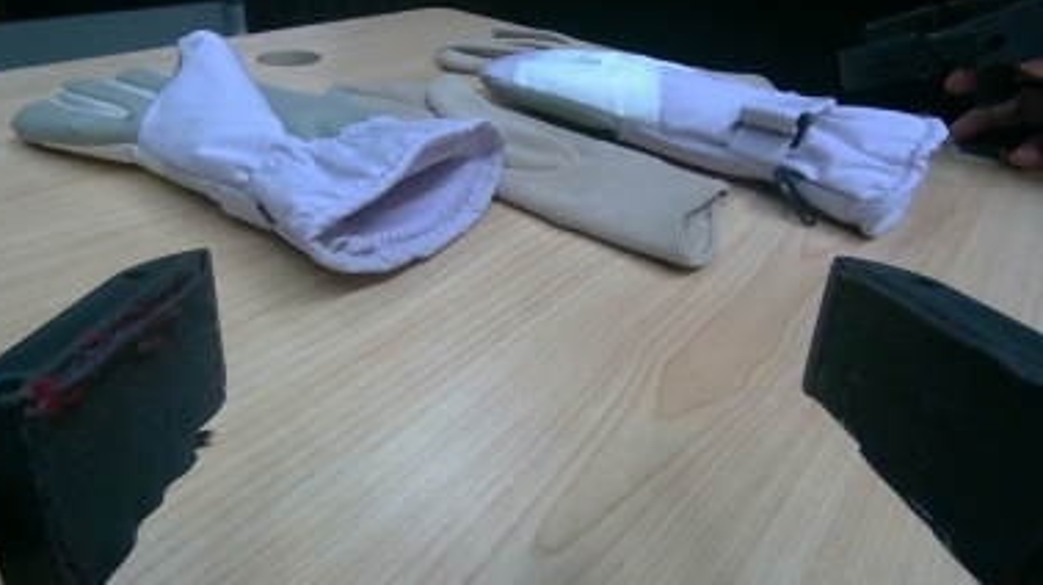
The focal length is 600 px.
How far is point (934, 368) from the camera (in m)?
0.070
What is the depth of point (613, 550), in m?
0.140
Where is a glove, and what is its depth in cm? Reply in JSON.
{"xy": [842, 155], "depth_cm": 27.4}
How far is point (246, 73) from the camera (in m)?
0.290
